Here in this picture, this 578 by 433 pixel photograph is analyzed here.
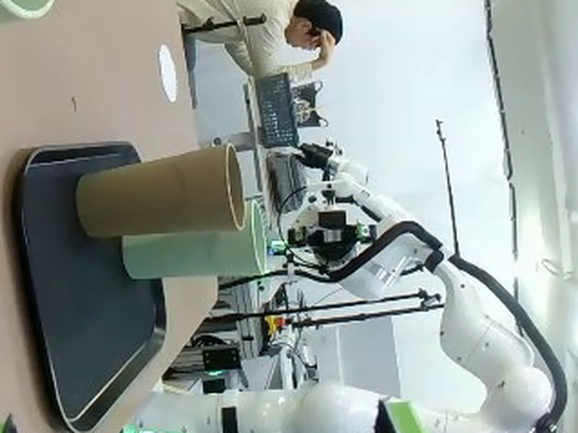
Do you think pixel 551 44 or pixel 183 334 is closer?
pixel 183 334

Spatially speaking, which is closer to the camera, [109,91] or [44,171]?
[44,171]

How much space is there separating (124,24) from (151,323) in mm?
412

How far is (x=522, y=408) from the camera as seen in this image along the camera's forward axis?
1.032 metres

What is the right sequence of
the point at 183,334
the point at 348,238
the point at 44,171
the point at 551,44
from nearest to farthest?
the point at 44,171
the point at 183,334
the point at 348,238
the point at 551,44

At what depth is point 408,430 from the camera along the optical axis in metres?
0.122

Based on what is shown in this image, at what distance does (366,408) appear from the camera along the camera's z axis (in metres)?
1.022

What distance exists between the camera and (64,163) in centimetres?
60.2

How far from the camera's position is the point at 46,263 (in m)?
0.538

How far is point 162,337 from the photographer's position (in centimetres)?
81.7

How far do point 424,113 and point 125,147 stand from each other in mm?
3138

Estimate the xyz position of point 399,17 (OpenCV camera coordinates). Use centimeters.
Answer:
(64.0, -111.4, 356.5)

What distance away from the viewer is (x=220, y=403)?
1069 millimetres

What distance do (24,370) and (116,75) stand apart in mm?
452

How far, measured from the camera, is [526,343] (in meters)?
1.140

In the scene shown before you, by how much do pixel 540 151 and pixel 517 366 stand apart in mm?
3370

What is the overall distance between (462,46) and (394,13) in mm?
447

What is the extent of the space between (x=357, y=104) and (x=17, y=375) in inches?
131.62

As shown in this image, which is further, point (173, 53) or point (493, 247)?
point (493, 247)

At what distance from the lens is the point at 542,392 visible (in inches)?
41.11

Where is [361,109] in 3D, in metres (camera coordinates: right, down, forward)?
(0.417, -0.601, 3.679)

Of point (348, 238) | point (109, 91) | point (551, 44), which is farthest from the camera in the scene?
point (551, 44)

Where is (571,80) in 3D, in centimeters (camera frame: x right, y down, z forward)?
(170.1, -79.1, 363.2)
